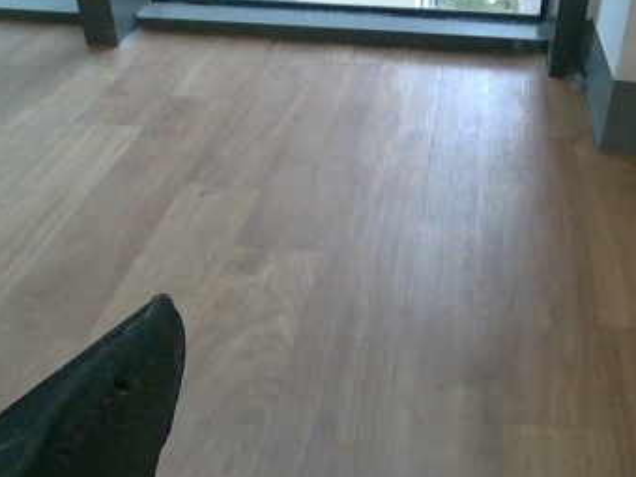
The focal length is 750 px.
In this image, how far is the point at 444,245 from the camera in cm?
89.7

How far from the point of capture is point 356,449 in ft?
2.24

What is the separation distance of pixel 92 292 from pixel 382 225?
0.34 meters

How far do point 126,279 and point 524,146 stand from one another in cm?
57.6

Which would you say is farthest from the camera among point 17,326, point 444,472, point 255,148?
point 255,148

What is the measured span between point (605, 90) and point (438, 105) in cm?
26.7

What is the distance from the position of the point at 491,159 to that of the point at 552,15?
46.3cm

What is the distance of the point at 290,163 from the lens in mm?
1062

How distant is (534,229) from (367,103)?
0.40 meters

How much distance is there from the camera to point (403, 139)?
110.0 centimetres

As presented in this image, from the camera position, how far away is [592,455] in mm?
655

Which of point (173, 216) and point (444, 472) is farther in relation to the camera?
point (173, 216)

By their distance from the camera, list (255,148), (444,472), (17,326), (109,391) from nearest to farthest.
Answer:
(109,391)
(444,472)
(17,326)
(255,148)

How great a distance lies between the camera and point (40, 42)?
1435 mm

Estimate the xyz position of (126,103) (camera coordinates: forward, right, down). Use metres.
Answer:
(1.225, -0.303, -0.217)

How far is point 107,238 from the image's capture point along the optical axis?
3.110 ft

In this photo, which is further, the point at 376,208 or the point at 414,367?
the point at 376,208

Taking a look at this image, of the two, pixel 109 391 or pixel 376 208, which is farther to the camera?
pixel 376 208

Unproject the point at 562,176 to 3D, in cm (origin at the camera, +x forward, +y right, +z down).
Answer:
(99.7, 33.7, -8.4)

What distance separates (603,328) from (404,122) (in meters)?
0.49

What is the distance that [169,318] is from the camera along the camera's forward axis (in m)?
0.10

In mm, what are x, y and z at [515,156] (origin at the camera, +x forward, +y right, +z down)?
(1048, 284, -118)

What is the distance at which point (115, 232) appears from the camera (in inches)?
37.54
